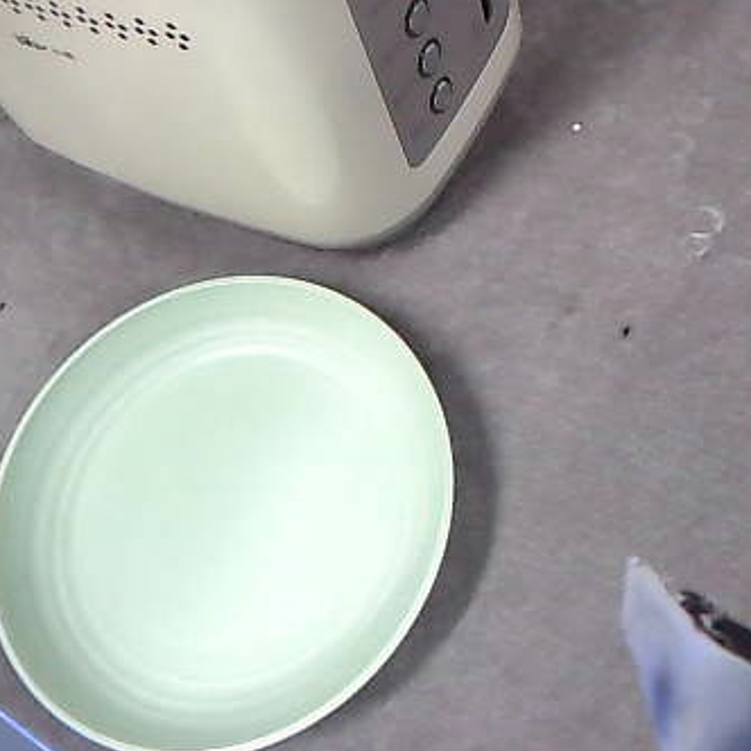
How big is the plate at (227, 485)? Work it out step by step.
True size: about 19.7 cm
Edge pixels: (65, 723), (372, 314)
Size in the image = sqrt((372 - 65)^2 + (723 - 314)^2) = 511 px
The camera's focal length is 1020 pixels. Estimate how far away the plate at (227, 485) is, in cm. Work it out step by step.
Distance from the camera = focal length * true size / size in the image = 1020 * 19.7 / 511 = 39.3 cm
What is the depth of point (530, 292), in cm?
41.2
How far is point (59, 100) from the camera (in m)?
0.44
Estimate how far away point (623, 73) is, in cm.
44.1
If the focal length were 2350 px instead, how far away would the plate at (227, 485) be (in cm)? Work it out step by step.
Distance from the camera = focal length * true size / size in the image = 2350 * 19.7 / 511 = 90.6 cm
